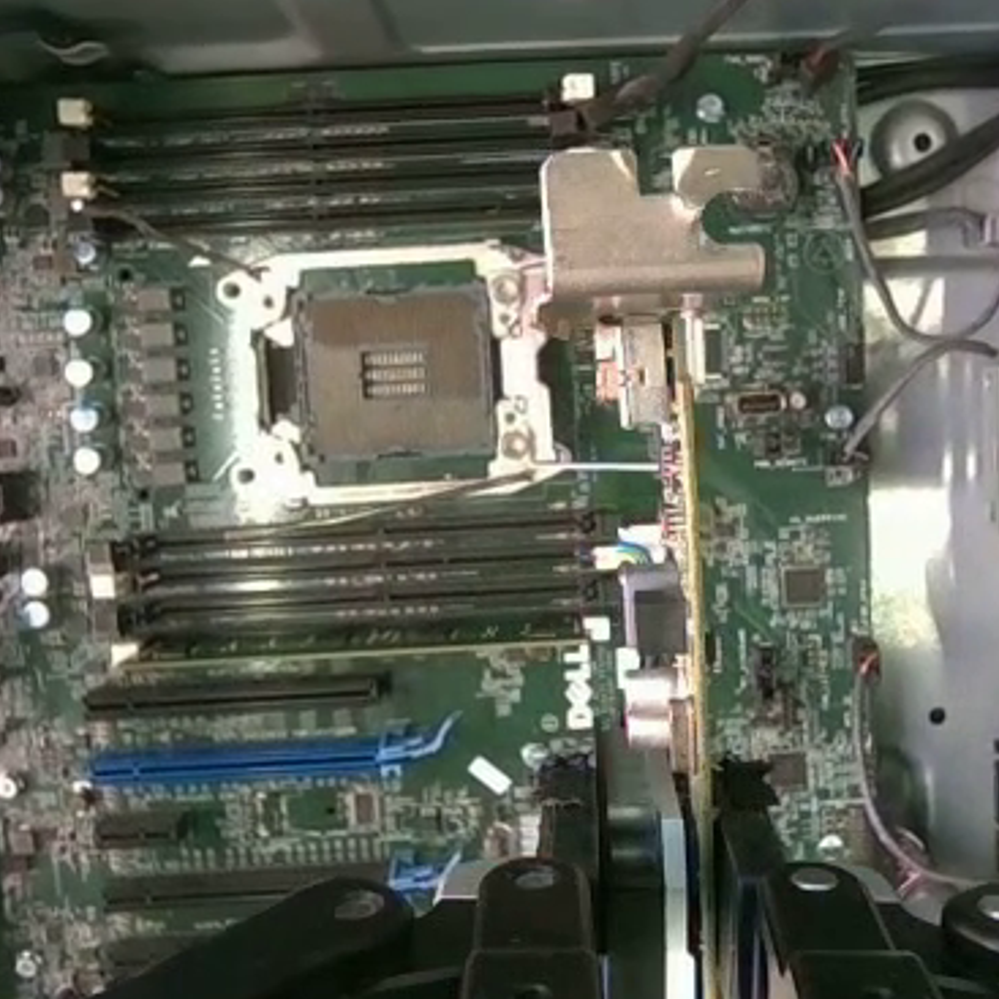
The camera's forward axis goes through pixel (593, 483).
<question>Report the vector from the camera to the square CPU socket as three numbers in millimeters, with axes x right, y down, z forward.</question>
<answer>(-58, -36, 322)</answer>
